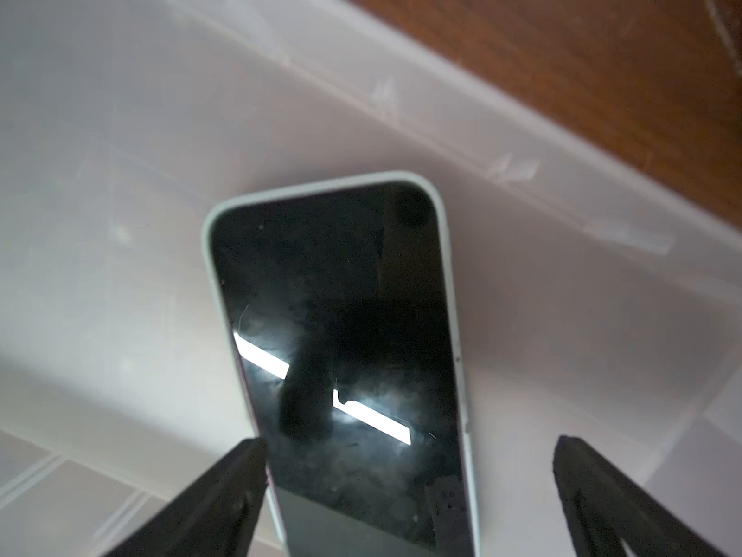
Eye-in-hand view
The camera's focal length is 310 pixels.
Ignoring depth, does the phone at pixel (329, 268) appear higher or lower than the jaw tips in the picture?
Higher
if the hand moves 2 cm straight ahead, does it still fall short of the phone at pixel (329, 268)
Yes
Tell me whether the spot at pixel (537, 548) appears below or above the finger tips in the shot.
Below
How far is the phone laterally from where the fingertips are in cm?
Left 2.2 cm
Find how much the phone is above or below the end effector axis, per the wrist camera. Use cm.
Up 4.4 cm
